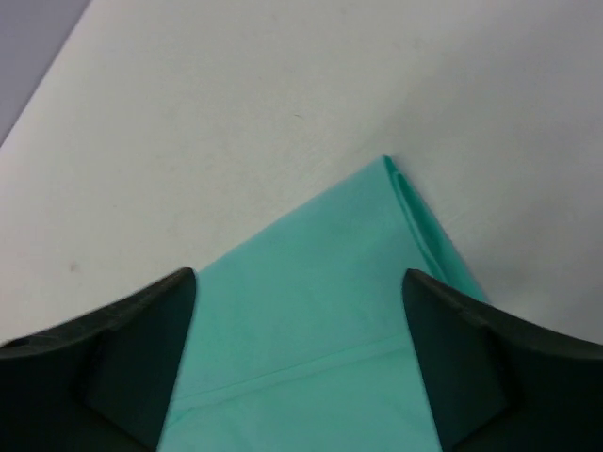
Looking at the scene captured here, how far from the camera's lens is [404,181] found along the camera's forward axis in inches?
9.61

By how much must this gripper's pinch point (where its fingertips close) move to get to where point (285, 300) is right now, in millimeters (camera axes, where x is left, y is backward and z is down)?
(8, -139, 40)

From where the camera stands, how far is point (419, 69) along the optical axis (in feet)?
0.793

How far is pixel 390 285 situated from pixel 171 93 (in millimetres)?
275

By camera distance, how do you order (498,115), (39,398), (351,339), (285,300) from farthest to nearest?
(285,300)
(351,339)
(498,115)
(39,398)

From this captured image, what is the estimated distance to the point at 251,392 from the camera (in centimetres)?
30.2

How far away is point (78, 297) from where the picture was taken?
1.408 ft

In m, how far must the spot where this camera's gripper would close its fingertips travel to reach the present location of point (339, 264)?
0.122

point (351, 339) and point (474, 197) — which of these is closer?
point (474, 197)

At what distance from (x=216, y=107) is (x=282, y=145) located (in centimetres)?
8.2

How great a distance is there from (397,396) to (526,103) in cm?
19.9

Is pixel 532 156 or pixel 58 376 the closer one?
pixel 58 376

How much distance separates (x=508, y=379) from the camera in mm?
71

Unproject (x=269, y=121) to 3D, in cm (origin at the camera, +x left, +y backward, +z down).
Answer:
(2.4, -30.0, -8.3)

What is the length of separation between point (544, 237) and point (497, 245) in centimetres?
2.4

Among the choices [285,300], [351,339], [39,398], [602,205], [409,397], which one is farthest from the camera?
[285,300]

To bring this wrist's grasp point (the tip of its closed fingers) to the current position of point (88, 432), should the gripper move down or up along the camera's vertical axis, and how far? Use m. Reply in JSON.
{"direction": "down", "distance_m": 0.024}

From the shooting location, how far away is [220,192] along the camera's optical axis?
0.324m

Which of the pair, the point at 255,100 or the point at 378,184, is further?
the point at 255,100

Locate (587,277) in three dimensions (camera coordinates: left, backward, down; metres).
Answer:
(-0.153, -0.195, 0.028)

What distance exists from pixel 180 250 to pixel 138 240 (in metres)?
0.063

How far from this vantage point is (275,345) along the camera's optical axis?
0.291 meters

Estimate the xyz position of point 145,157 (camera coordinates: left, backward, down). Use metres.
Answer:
(0.157, -0.376, -0.068)

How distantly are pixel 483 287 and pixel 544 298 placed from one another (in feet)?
0.101

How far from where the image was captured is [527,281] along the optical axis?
0.209m

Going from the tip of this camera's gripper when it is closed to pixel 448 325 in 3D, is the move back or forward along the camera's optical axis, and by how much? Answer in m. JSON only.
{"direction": "back", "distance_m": 0.050}

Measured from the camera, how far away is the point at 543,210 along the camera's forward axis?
0.677 feet
